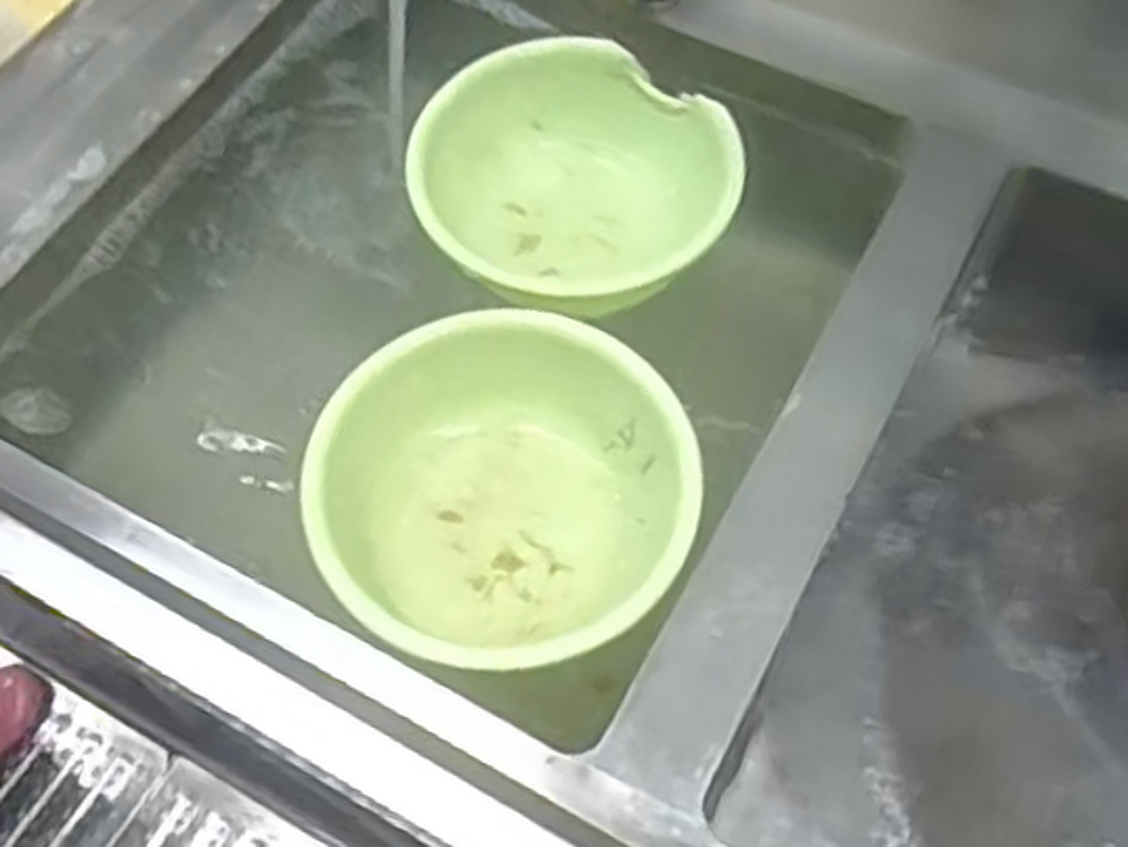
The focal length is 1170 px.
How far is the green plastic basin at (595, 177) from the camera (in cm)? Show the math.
Edges: (404, 177), (745, 177)
Real size ≈ 25.2 cm
Size in the image = 745 - 404 = 341 px
Distance = focal length * real size / size in the image = 1170 * 25.2 / 341 = 86.5 cm
